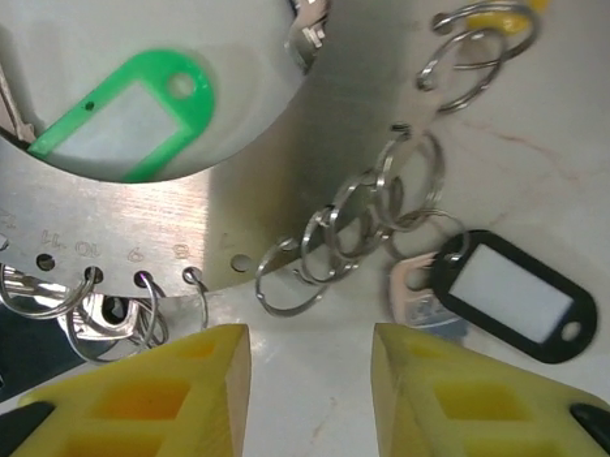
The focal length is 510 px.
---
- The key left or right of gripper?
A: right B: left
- B: left
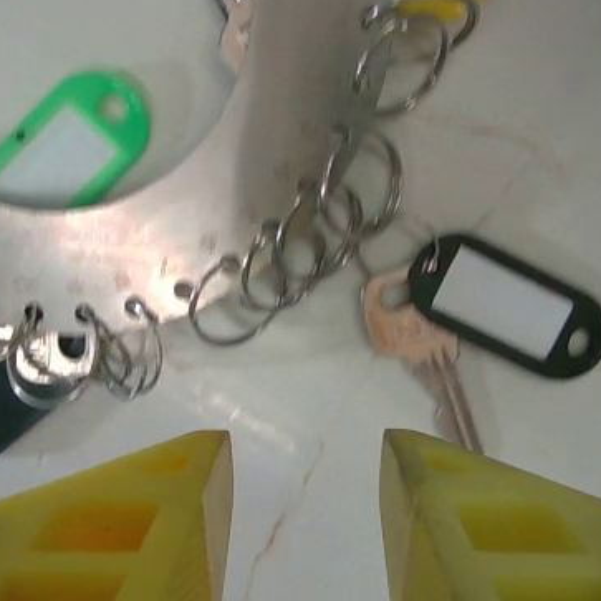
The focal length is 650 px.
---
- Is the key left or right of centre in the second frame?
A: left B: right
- B: right
